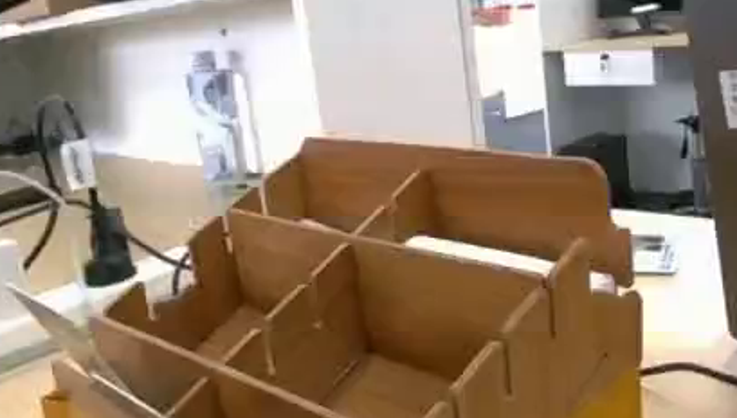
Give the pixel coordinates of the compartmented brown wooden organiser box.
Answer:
(413, 355)

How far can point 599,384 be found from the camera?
0.257 m

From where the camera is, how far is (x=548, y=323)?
23.7 centimetres

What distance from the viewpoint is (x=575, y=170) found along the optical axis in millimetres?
271

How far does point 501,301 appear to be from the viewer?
0.260m

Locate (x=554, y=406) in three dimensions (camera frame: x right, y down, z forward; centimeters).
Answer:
(5.9, 6.2, 24.4)

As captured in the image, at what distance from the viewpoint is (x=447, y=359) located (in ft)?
0.947

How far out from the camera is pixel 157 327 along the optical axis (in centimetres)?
36.3

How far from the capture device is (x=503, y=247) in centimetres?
31.0

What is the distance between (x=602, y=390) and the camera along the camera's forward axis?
25.9 cm
